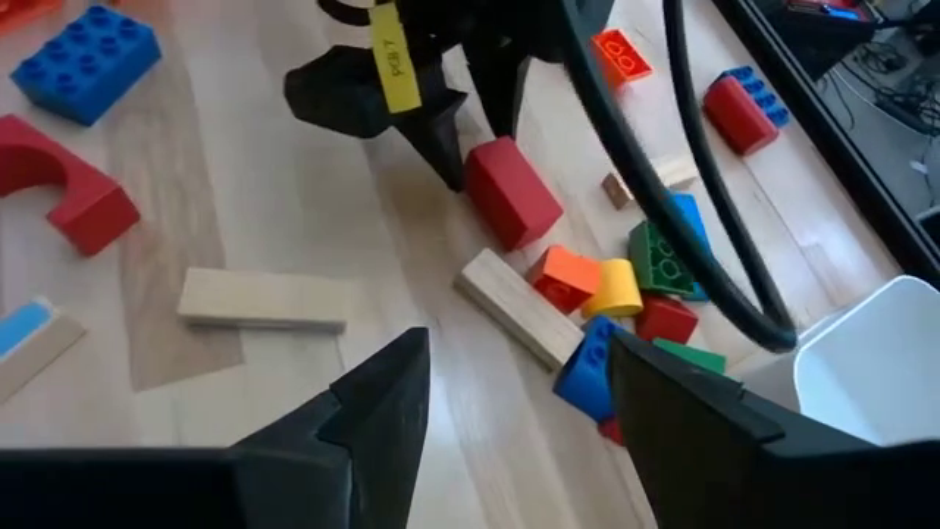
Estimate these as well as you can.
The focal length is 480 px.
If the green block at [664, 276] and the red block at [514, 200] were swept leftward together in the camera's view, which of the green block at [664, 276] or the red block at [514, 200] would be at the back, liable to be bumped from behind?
The green block.
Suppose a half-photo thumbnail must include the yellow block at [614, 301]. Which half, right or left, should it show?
Right.
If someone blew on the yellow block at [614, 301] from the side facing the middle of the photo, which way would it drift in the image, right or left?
Right.
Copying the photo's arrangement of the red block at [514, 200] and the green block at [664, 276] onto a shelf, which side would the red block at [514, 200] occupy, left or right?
Left.
